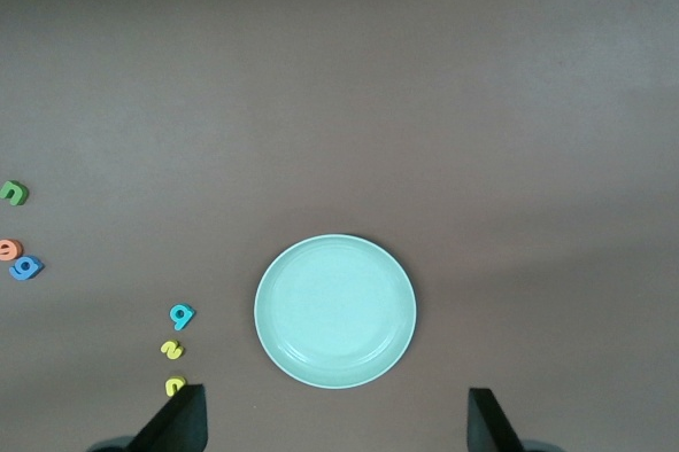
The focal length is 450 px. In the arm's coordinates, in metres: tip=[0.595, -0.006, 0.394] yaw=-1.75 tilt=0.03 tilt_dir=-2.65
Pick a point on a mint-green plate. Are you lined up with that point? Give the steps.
Mint-green plate: at (336, 302)
Where the gripper would land: (352, 242)
Offset right in the picture ≈ -0.023 m
Offset up in the picture ≈ -0.078 m
Picture right, in the arm's axes = (cos(yaw), sin(yaw)) = (cos(-1.75), sin(-1.75)) = (-0.178, -0.984)
Picture up, in the arm's axes = (-sin(yaw), cos(yaw)) = (0.984, -0.178)
Move = offset right * picture right + offset up * picture up = -0.023 * (-0.178, -0.984) + (-0.078) * (0.984, -0.178) = (-0.073, 0.037) m
New position = tip + move = (0.595, -0.006) + (-0.073, 0.037) = (0.522, 0.031) m
Length of the move = sqrt((-0.073)^2 + 0.037^2) = 0.082 m
Lined up (within 0.02 m)? 0.082 >= 0.02, so no
